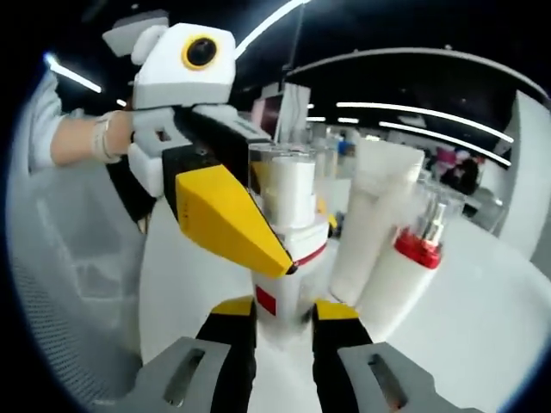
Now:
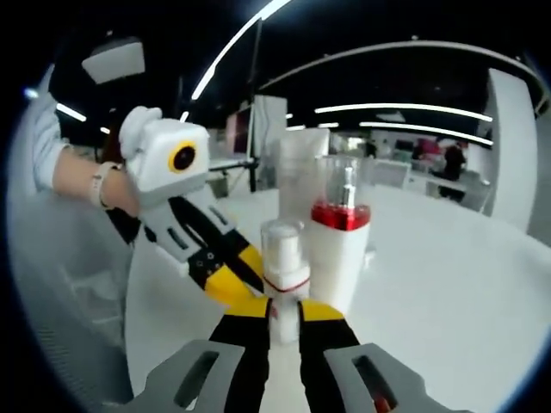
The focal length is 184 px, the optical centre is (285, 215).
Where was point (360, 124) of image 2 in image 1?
[380, 123]
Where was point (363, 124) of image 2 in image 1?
[383, 124]
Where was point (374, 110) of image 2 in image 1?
[396, 112]
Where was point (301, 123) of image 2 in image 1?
[322, 115]
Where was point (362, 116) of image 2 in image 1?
[384, 116]
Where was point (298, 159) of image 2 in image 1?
[379, 176]
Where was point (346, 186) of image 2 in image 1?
[435, 222]
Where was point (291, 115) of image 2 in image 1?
[312, 106]
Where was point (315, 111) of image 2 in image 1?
[337, 104]
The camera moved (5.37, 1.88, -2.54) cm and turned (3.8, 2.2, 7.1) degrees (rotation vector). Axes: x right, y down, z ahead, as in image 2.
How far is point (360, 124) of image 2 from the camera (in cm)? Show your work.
Same point in image 1: (380, 123)
Lens distortion: too large to triangulate
Depth by eye ≈ 361.7 cm
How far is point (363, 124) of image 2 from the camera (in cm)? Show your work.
Same point in image 1: (383, 124)
Lens distortion: too large to triangulate
Depth by eye ≈ 357.3 cm
